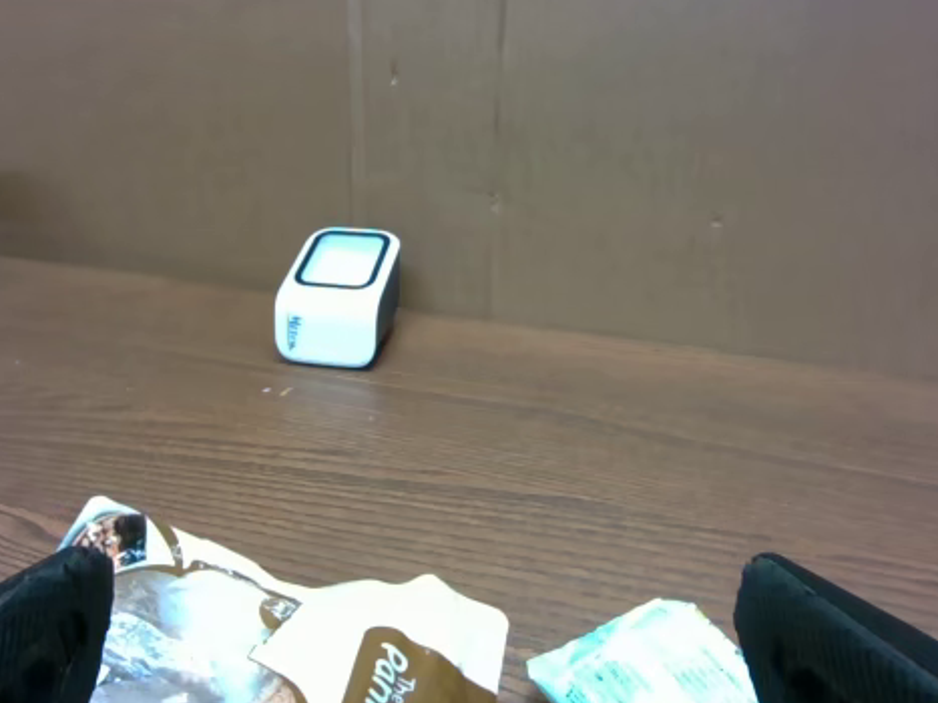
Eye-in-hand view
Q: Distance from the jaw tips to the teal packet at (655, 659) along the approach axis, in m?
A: about 0.115 metres
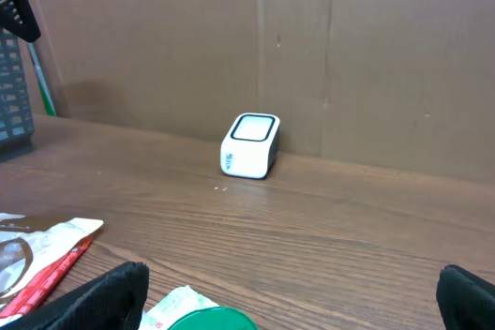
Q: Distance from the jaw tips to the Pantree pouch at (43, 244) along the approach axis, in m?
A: about 0.209 metres
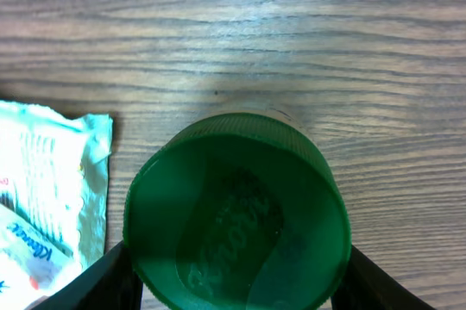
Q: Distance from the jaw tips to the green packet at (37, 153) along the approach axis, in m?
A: about 0.047 metres
